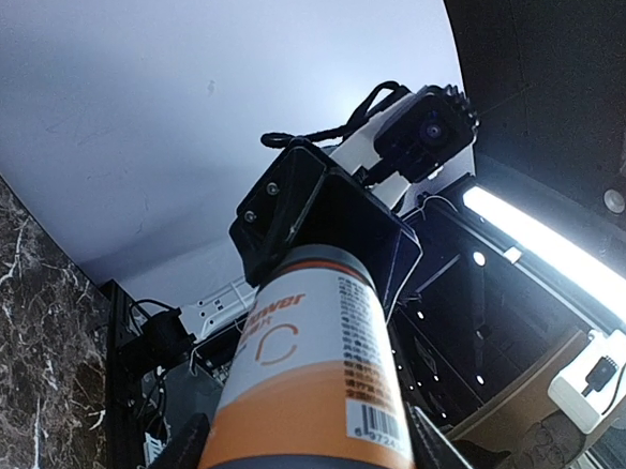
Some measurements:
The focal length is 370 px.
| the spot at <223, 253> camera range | 0.79 metres. |
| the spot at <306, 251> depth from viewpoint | 0.14 metres. |
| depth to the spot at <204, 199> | 0.71 metres. |
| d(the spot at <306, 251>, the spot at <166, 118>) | 0.57 metres. |
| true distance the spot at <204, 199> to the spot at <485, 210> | 0.59 metres. |
